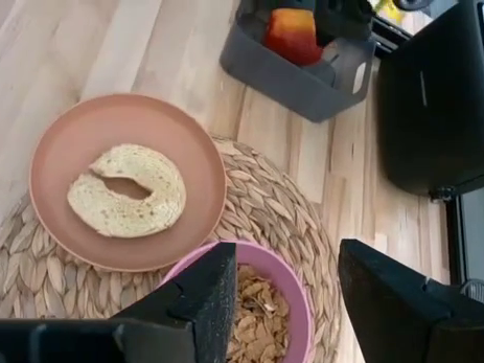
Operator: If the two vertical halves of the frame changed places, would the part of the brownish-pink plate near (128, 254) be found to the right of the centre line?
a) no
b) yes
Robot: b
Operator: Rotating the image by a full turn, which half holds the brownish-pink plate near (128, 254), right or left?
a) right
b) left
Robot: b
